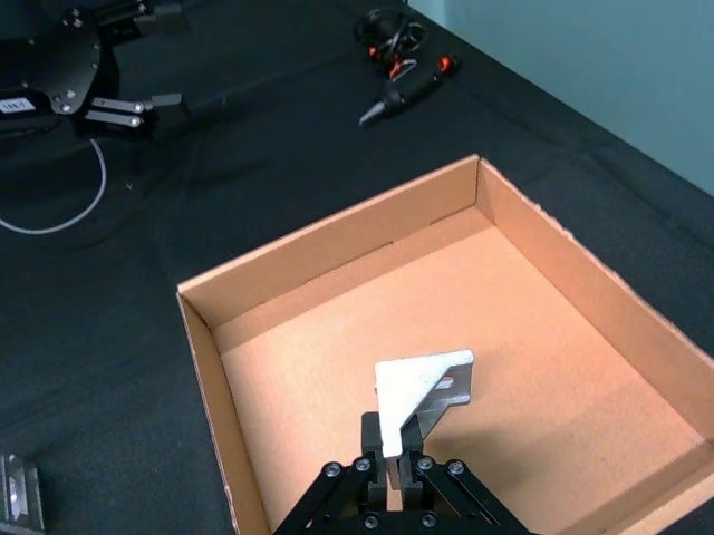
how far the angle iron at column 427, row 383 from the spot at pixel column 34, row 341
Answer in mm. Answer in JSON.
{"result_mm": 275}
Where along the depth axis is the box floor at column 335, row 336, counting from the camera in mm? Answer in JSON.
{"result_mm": 257}
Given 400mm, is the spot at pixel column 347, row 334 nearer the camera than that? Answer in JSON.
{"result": true}
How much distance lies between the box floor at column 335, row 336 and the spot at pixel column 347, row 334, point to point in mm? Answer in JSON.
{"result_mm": 7}
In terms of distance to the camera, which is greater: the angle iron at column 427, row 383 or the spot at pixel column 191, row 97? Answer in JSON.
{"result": "spot at pixel column 191, row 97"}
